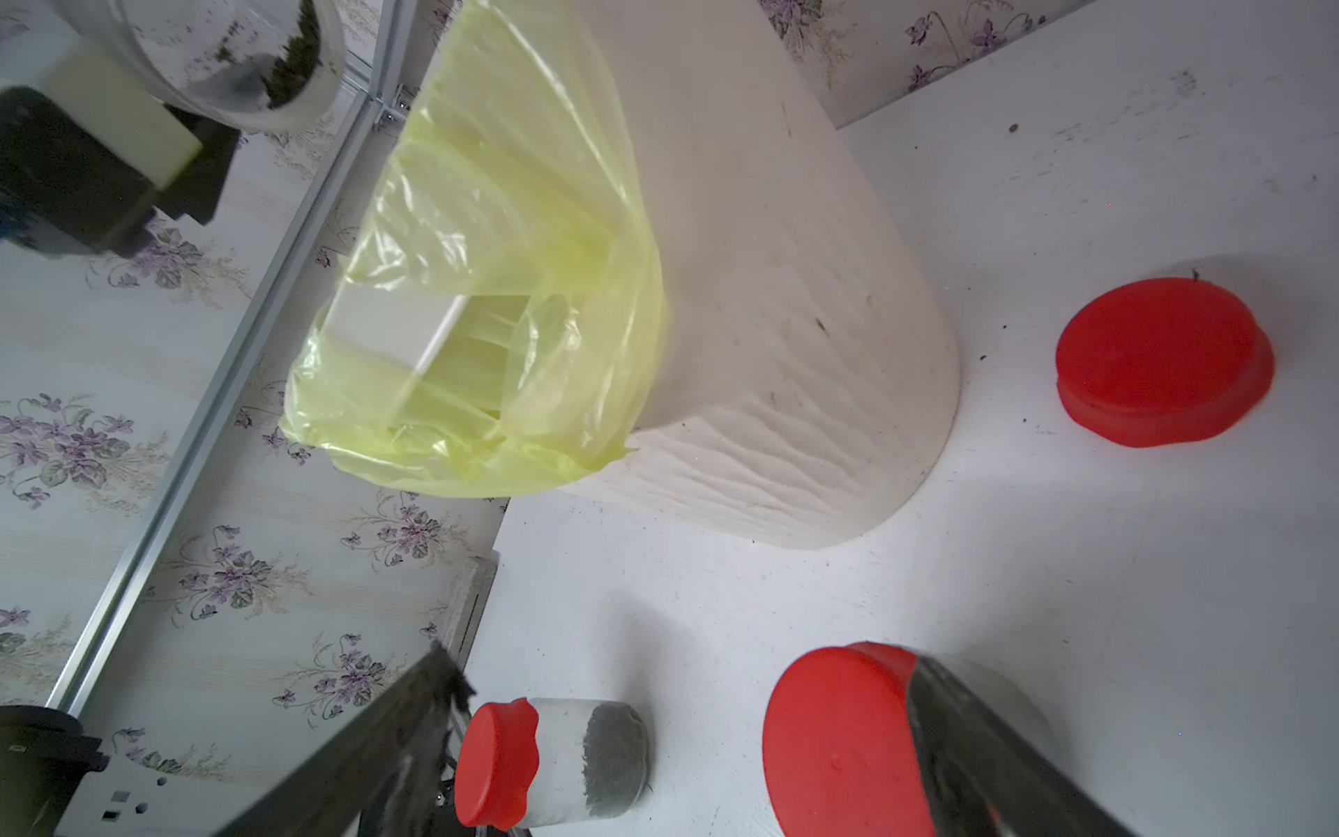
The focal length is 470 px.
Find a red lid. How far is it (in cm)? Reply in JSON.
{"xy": [1164, 356], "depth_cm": 20.5}
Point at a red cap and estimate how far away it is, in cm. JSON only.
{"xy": [499, 754], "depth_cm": 30.6}
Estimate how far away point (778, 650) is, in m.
0.33
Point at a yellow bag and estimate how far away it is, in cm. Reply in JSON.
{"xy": [504, 216], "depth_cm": 11.3}
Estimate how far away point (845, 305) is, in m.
0.20
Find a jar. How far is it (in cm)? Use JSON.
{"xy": [555, 759], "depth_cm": 32.3}
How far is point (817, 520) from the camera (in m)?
0.28
